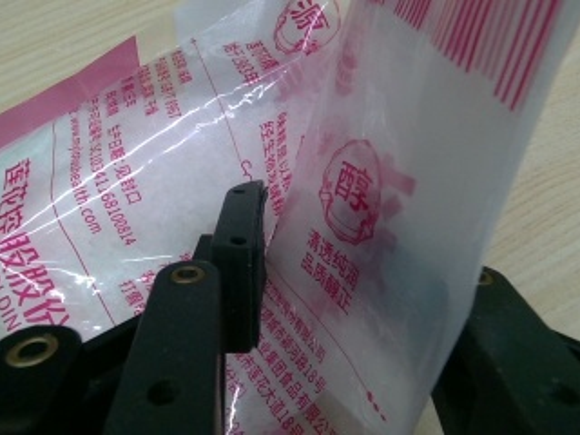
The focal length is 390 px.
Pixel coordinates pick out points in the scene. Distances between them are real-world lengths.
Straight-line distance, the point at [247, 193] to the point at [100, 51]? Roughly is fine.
114 millimeters
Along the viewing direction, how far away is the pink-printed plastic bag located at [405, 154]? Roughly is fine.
62 millimeters
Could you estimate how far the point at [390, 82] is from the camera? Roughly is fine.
65 millimeters
